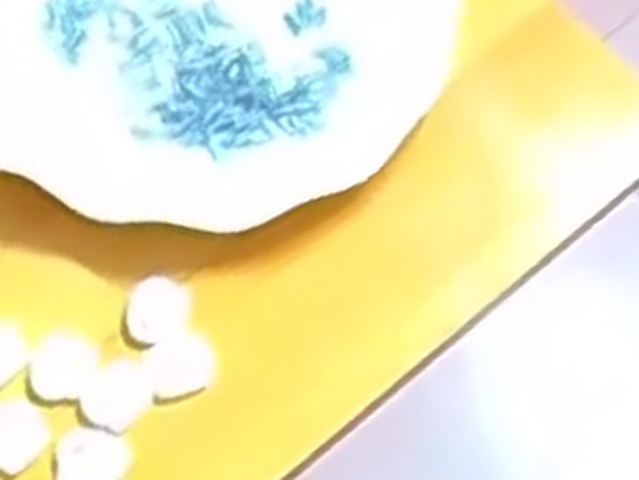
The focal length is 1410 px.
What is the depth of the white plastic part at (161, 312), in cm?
47.7
